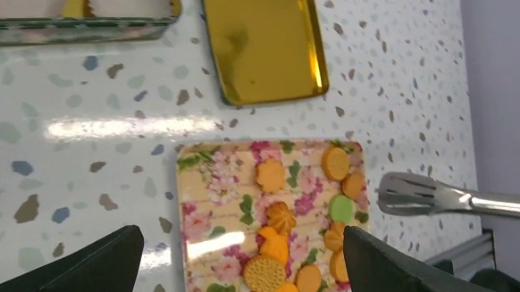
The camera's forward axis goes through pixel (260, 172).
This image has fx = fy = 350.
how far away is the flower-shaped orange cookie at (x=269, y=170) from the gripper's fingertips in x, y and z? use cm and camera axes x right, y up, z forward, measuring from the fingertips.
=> (1.9, 2.7, 27.6)
